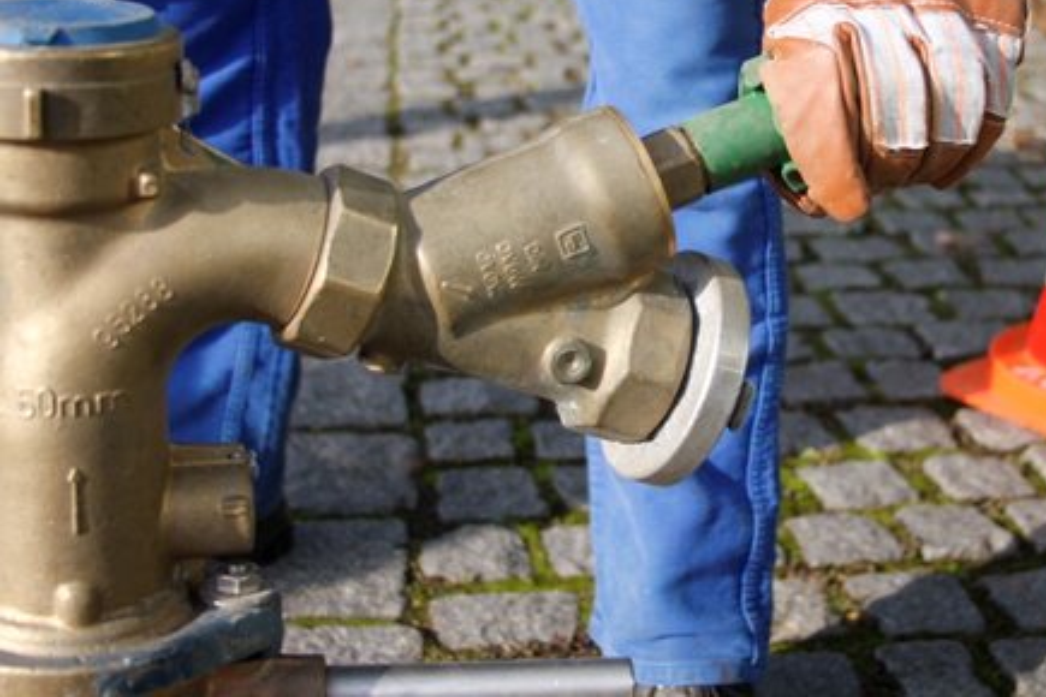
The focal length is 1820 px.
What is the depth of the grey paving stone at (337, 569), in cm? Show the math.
Endpoints: (267, 570), (406, 570)
True size: about 22.3 cm
Apparent size = 406 - 267 = 139 px
Distance = focal length * true size / apparent size = 1820 * 22.3 / 139 = 292.0 cm
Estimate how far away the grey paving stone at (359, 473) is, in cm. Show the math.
Endpoints: (286, 473), (413, 475)
True size: about 22.8 cm
Apparent size = sqrt((413 - 286)^2 + (475 - 473)^2) = 127 px
Distance = focal length * true size / apparent size = 1820 * 22.8 / 127 = 326.7 cm
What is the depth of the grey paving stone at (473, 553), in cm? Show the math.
Endpoints: (417, 559), (526, 551)
True size: about 18.2 cm
Apparent size = sqrt((526 - 417)^2 + (559 - 551)^2) = 109 px
Distance = focal length * true size / apparent size = 1820 * 18.2 / 109 = 303.9 cm
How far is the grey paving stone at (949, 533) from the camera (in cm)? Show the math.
Endpoints: (908, 532), (1014, 536)
True size: about 18.3 cm
Apparent size = sqrt((1014 - 908)^2 + (536 - 532)^2) = 106 px
Distance = focal length * true size / apparent size = 1820 * 18.3 / 106 = 314.2 cm
